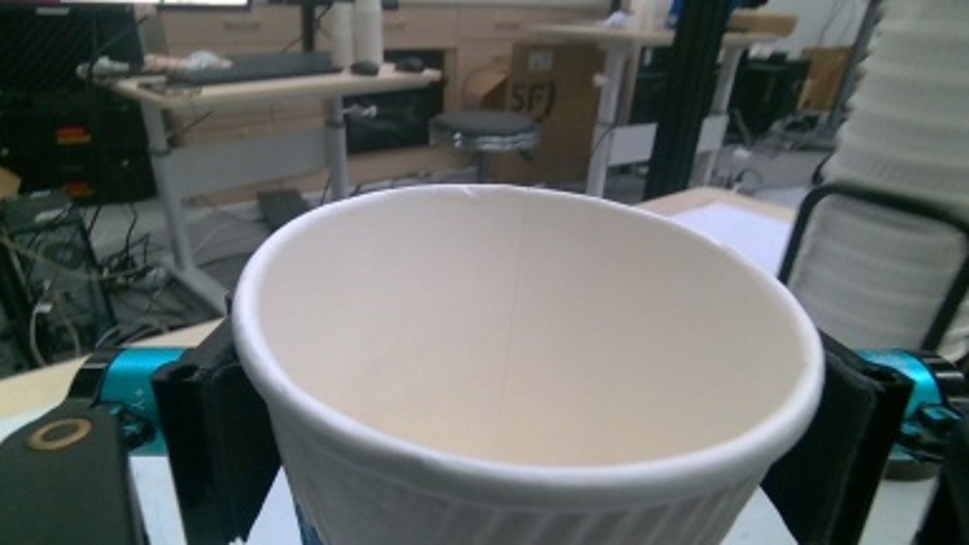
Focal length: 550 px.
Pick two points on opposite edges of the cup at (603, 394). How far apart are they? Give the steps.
True span ~ 6.2 cm
Edges: (261, 394), (818, 394)
Span in pixels = 818 - 261 = 557 px
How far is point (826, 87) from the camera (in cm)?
360.7
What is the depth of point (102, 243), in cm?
207.2
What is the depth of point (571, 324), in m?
0.099
